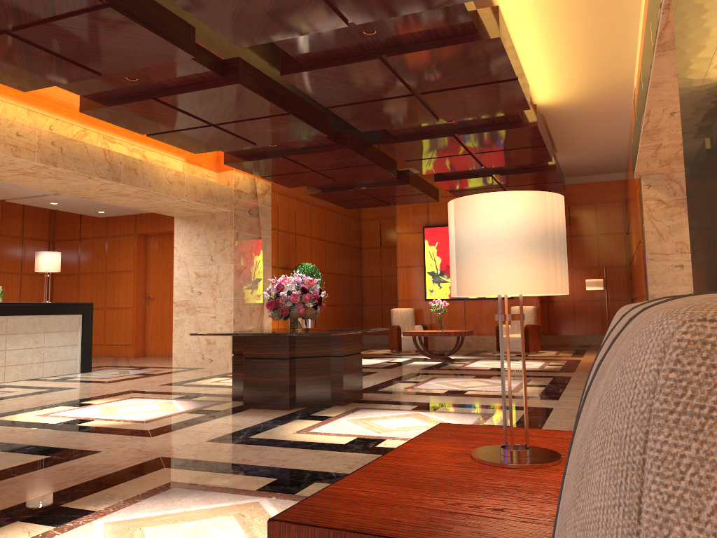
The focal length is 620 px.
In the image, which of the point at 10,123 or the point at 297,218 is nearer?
the point at 10,123

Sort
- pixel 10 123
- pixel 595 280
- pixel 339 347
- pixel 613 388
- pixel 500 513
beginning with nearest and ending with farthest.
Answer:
1. pixel 613 388
2. pixel 500 513
3. pixel 339 347
4. pixel 10 123
5. pixel 595 280

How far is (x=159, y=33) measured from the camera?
5251 mm

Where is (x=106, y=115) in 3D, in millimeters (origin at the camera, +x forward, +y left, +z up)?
(7321, 2978, 1512)

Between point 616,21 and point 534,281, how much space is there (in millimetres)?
6536

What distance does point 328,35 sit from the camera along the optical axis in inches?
216

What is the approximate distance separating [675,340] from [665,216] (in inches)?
360

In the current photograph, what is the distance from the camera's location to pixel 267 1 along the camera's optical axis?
467cm

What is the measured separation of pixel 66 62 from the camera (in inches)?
226

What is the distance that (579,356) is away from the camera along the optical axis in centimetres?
1167

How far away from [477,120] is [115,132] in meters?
5.14

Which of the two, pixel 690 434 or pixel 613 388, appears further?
pixel 613 388

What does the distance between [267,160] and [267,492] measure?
271 inches

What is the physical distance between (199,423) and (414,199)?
867 cm

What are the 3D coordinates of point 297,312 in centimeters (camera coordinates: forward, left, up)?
(658, 65, -72)

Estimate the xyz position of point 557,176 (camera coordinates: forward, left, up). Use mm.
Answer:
(11225, -3604, 1217)

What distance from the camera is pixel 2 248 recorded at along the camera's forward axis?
13.3m

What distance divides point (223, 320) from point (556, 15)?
7242 mm

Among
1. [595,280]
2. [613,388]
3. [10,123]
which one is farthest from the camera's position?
[595,280]

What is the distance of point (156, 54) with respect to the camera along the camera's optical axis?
5.60 meters

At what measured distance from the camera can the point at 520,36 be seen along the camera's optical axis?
7444 millimetres

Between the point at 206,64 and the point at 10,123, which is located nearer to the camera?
the point at 206,64

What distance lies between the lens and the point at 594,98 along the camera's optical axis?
9.71 meters
